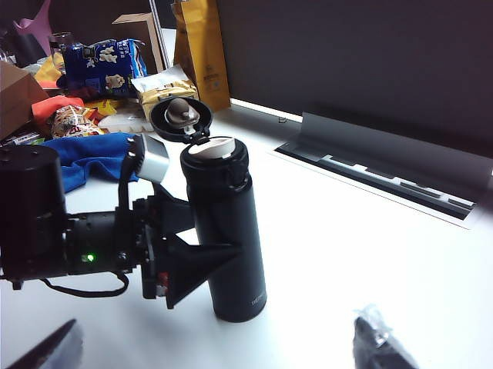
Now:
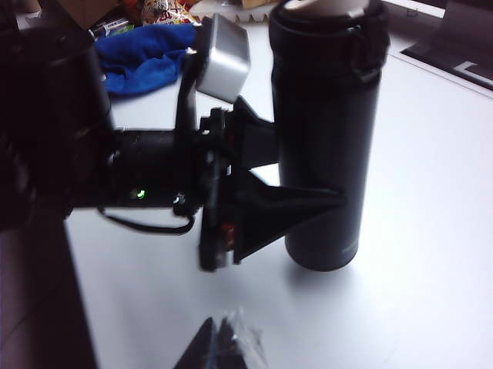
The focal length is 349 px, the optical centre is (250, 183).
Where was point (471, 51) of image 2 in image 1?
[325, 146]
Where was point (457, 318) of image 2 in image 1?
[320, 353]
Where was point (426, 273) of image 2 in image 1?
[296, 321]
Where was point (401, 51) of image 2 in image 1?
[275, 149]
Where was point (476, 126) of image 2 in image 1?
[330, 202]
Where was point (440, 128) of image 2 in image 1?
[304, 206]
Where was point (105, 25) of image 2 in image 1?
[15, 139]
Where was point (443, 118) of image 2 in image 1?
[306, 198]
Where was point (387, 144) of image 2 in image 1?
[266, 222]
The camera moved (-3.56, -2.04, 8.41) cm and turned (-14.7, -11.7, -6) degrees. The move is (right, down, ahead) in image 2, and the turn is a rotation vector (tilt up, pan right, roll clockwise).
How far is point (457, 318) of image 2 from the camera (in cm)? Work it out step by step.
Same point in image 1: (320, 353)
Lens distortion: small
Corrected for the turn = (320, 353) rotated by (14.7, 11.7, 6) degrees = (375, 268)
Disparity in x = 375 - 457 = -82 px
Pixels from centre = 375 - 250 = 125 px
Depth = (focal length × move right - pixels from centre × move ahead) / disparity = (349 × (-3.56) - 125 × 8.41) / (-82) = (-1242.44 - 1051.25) / (-82) = -2293.69 / (-82) = 28.0 cm
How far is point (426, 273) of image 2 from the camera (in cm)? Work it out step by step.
Same point in image 1: (296, 321)
Lens distortion: small
Corrected for the turn = (296, 321) rotated by (14.7, 11.7, 6) degrees = (356, 236)
Disparity in x = 356 - 426 = -70 px
Pixels from centre = 356 - 250 = 106 px
Depth = (focal length × move right - pixels from centre × move ahead) / disparity = (349 × (-3.56) - 106 × 8.41) / (-70) = (-1242.44 - 891.46) / (-70) = -2133.9 / (-70) = 30.5 cm
